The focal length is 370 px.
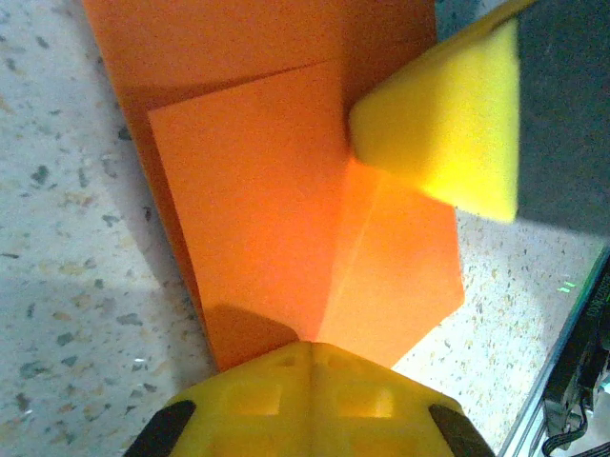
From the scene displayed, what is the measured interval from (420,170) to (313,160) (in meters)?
0.02

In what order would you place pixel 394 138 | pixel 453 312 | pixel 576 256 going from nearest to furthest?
pixel 394 138 → pixel 453 312 → pixel 576 256

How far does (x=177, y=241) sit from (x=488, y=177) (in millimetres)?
59

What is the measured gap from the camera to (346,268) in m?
0.10

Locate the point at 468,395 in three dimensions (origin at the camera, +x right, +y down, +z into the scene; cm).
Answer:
(7.3, 7.5, 16.4)

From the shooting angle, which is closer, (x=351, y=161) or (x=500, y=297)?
(x=351, y=161)

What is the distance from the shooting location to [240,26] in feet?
0.23

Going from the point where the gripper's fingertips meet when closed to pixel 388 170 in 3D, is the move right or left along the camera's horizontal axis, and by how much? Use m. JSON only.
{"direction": "right", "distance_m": 0.018}

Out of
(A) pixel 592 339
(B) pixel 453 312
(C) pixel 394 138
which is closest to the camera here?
(C) pixel 394 138

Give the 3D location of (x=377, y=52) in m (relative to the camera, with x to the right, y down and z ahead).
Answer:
(0.019, -0.045, 0.094)

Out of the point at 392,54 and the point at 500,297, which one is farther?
the point at 500,297

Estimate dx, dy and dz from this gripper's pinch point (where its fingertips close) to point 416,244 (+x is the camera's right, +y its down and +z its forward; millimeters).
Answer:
(34, -29, 22)

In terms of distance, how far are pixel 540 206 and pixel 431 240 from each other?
0.05 m

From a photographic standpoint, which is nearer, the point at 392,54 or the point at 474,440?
the point at 474,440

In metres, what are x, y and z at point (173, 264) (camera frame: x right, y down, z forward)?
(-0.025, 0.007, 0.069)

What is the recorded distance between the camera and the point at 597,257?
0.909 ft

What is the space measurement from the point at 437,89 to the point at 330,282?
0.05m

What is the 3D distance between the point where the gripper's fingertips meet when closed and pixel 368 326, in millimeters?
23

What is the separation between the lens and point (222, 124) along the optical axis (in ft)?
0.23

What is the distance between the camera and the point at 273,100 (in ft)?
0.25

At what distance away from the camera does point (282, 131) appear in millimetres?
79

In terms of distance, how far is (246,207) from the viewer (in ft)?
0.25

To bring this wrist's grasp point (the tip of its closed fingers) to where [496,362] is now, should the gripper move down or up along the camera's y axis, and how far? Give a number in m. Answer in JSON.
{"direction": "down", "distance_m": 0.031}

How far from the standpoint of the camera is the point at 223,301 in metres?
0.08

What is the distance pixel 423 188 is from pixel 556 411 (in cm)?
25.4

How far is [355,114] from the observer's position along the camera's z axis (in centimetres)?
8.7
